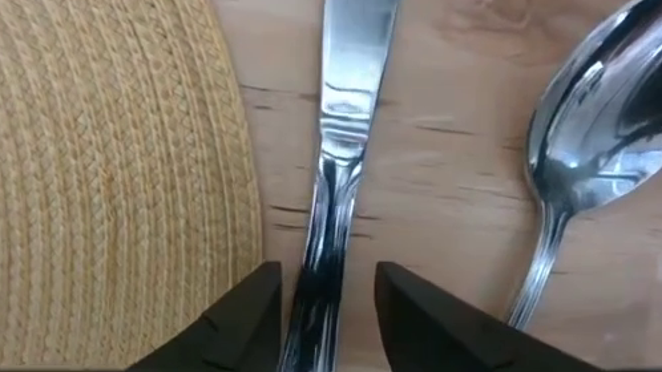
If the robot turns its camera a little to the left, does the spoon at pixel [625, 100] move toward the middle of the view?
no
The spoon at pixel [625, 100] gets reached by a sideways scan starting at the image centre if the scan goes which way, right or left?
right
